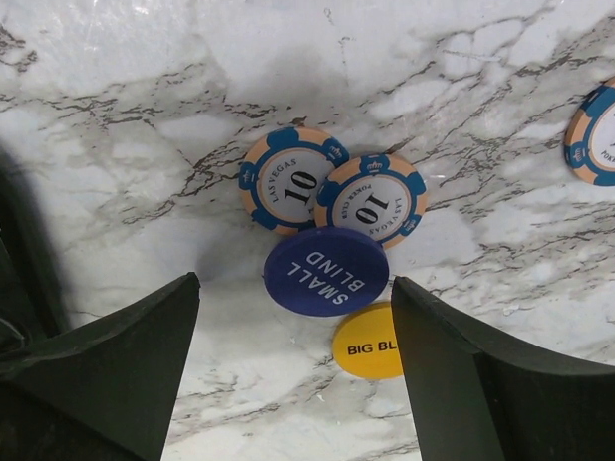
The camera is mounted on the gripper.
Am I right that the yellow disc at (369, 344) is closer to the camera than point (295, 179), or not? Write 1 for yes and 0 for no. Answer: 0
